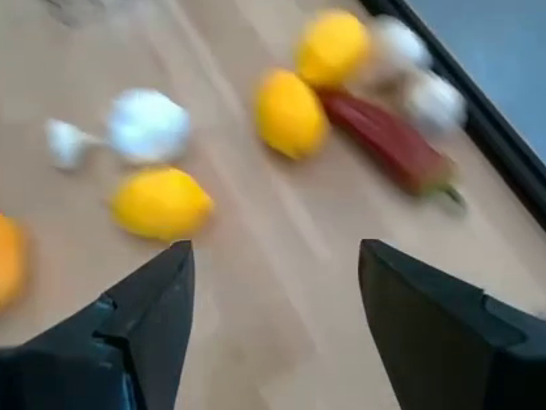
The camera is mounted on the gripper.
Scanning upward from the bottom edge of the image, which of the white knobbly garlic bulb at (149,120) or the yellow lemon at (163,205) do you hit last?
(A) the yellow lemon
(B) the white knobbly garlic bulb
B

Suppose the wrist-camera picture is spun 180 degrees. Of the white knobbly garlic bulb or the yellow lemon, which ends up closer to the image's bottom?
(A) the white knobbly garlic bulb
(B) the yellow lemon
A

